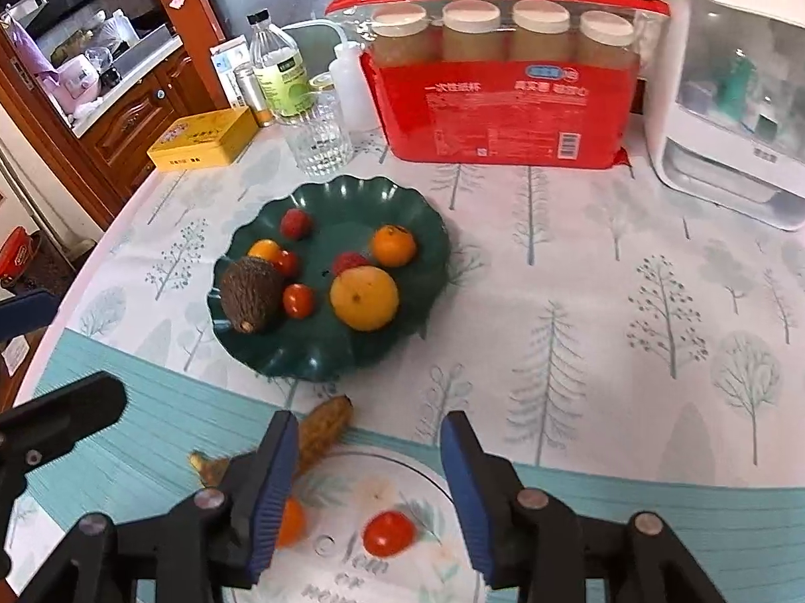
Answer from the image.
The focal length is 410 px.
What's the yellow fruit seen at x=365, y=297's width (inches)? A rough figure will do. Answer in JSON. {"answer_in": 2}
how wide would u say the leaf-patterned plate seen at x=317, y=348 is
[inches] A rough figure will do. Answer in JSON. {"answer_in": 9}
Estimate the camera's range to the brown rough fruit seen at x=251, y=285. [inches] A rough figure will do. Answer in JSON. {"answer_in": 13}
How about the orange seen at x=391, y=244, does it exceed 3.7 inches across? Answer in JSON. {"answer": false}
